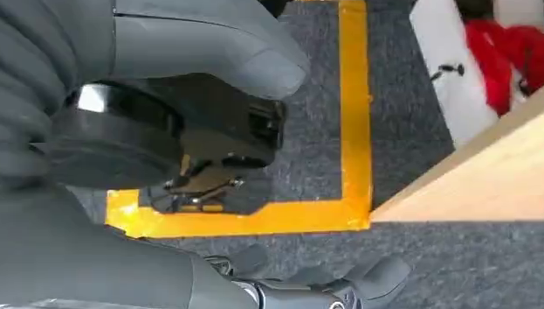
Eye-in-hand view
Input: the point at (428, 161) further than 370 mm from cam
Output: Yes
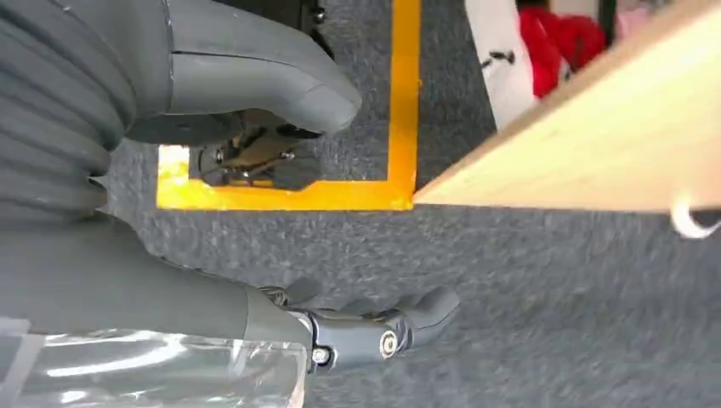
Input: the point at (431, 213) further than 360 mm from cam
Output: Yes
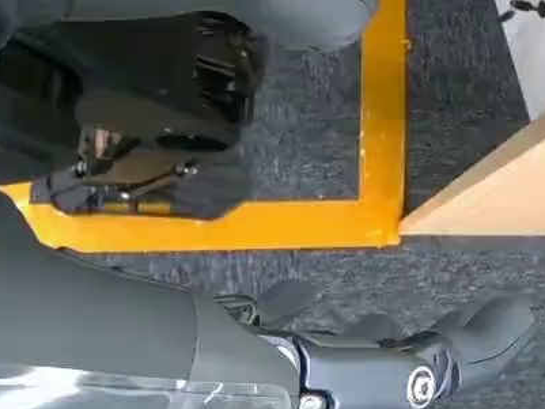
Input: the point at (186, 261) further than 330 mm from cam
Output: Yes
